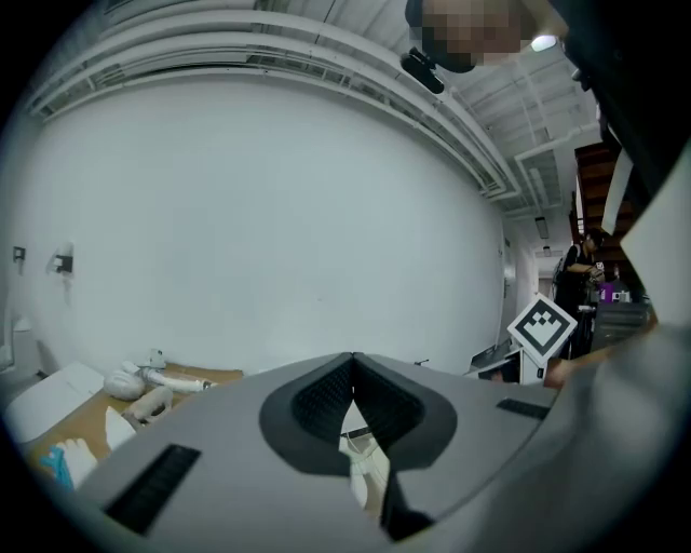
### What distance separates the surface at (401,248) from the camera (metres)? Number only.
1.096

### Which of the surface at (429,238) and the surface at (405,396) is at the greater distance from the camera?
surface at (429,238)

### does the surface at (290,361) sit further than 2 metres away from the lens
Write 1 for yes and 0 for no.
0

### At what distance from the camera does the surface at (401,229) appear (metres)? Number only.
1.106

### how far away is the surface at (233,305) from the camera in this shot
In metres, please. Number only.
0.672

